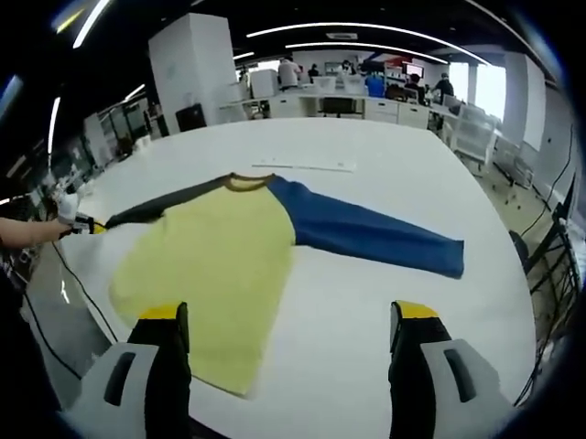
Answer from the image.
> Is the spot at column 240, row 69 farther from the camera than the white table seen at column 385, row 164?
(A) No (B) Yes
(B) Yes
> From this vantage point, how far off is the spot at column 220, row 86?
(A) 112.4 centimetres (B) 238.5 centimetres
(B) 238.5 centimetres
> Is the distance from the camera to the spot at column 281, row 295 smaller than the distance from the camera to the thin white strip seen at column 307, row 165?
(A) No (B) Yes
(B) Yes
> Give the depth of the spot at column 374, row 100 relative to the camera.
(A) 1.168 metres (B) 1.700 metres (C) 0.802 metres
(B) 1.700 metres
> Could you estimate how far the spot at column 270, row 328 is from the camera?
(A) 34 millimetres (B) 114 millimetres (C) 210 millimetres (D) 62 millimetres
(C) 210 millimetres
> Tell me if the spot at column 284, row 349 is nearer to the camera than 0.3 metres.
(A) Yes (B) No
(A) Yes
